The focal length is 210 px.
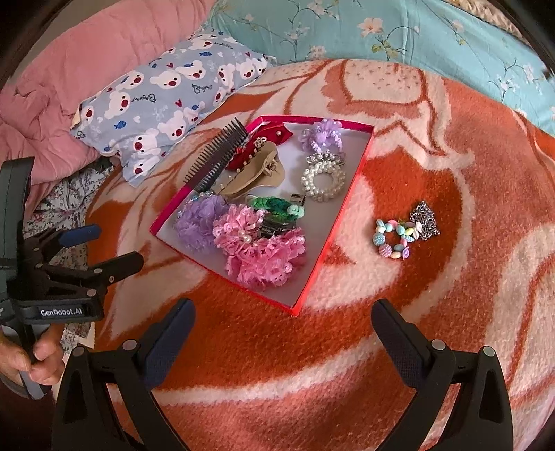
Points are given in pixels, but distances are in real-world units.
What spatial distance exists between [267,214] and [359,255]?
0.098 metres

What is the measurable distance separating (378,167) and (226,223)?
0.209m

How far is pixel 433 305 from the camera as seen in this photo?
145 millimetres

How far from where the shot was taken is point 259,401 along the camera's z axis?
136 millimetres

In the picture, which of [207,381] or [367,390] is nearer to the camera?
[367,390]

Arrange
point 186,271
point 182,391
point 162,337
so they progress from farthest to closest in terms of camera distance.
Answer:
point 186,271 > point 182,391 > point 162,337

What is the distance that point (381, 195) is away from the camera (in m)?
0.234

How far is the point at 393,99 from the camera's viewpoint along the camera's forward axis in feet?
1.085

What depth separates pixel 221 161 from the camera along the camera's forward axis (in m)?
0.299

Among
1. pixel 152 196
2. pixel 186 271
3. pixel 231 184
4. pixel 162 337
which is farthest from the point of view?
pixel 152 196

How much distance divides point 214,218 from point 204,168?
4.03 inches

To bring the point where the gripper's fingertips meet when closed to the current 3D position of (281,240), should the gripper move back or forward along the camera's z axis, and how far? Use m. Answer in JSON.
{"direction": "forward", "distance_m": 0.062}

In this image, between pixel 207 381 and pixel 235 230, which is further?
pixel 235 230

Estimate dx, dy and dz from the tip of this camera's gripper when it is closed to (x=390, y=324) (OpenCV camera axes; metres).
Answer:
(0.048, 0.003, -0.047)

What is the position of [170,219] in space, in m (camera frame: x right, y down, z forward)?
(-0.148, -0.025, 0.259)

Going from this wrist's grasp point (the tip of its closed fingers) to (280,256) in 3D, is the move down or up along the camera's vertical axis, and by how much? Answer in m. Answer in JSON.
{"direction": "up", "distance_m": 0.020}

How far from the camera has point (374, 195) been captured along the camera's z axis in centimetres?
23.4

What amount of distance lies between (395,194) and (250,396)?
264 millimetres

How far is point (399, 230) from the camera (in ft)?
0.667

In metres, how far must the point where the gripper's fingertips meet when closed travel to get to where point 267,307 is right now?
0.065

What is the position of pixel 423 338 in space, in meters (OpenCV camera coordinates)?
(0.058, 0.041, 0.066)

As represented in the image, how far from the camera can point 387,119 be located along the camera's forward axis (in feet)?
1.020

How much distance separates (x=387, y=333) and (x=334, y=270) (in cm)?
11.0

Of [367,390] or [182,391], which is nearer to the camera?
[367,390]

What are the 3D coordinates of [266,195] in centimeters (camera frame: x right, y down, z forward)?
(-1.9, -5.3, 26.3)

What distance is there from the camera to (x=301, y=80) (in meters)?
0.432

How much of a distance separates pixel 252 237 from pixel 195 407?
0.566 ft
